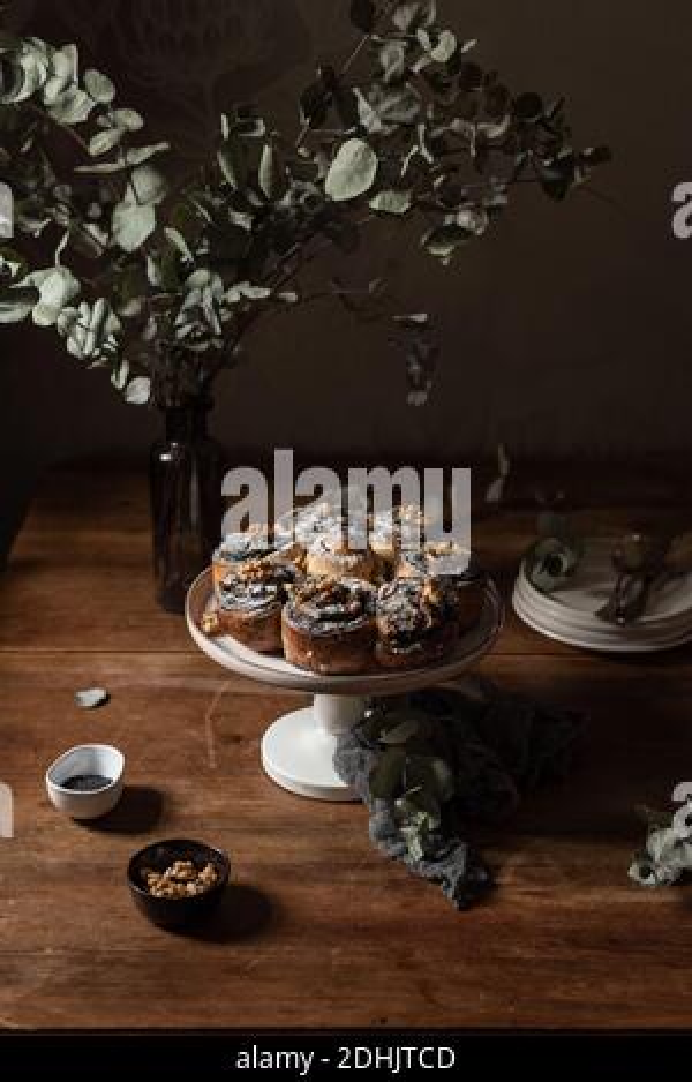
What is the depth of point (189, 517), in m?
1.668
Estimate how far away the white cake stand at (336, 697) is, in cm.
141.1
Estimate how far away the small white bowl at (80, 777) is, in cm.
138.3
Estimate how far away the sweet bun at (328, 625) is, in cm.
131.4
